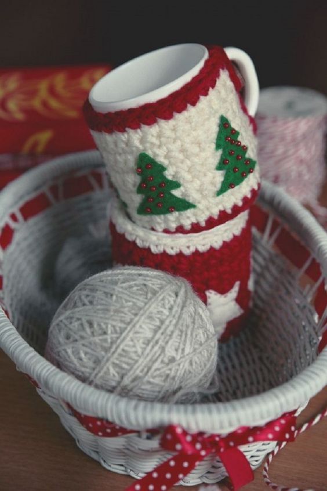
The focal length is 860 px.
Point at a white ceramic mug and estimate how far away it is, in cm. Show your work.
Location: (177, 130)
Edge pixels: (170, 230), (182, 45)
Span in pixels = √((182 − 170)² + (230 − 45)²) = 185 px
Real span ≈ 11.3 cm
Depth = focal length × real span / span in pixels = 860 × 11.3 / 185 = 52.5 cm
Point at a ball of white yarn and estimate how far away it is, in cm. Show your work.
Location: (135, 335)
Edge pixels: (54, 317), (216, 354)
Span in pixels = √((216 − 54)² + (354 − 317)²) = 166 px
Real span ≈ 9.7 cm
Depth = focal length × real span / span in pixels = 860 × 9.7 / 166 = 50.3 cm
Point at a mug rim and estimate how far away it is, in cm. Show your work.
Location: (149, 94)
Edge pixels: (91, 105), (207, 54)
Span in pixels = √((207 − 91)² + (105 − 54)²) = 127 px
Real span ≈ 7.5 cm
Depth = focal length × real span / span in pixels = 860 × 7.5 / 127 = 50.8 cm
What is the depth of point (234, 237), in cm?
56.6
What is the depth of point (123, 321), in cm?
49.2
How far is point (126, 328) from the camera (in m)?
0.49
